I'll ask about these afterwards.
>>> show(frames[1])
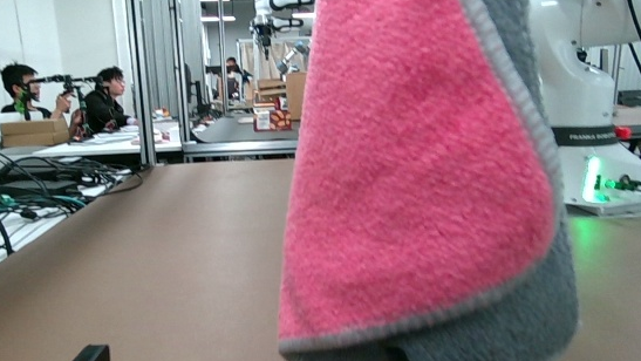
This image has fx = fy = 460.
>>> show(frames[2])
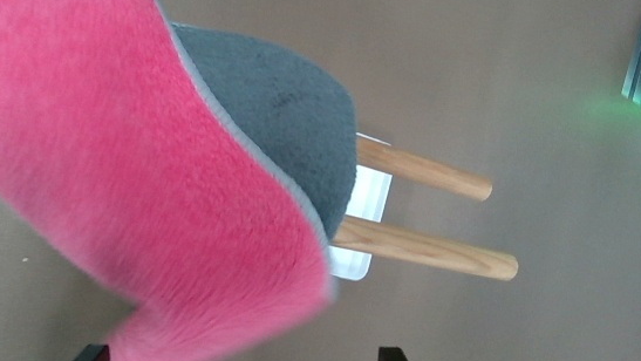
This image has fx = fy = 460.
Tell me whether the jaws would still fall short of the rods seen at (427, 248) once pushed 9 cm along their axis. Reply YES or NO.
NO.
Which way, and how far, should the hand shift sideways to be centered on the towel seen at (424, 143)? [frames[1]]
Right by 5.6 cm.
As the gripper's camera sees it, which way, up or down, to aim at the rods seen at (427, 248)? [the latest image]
Up.
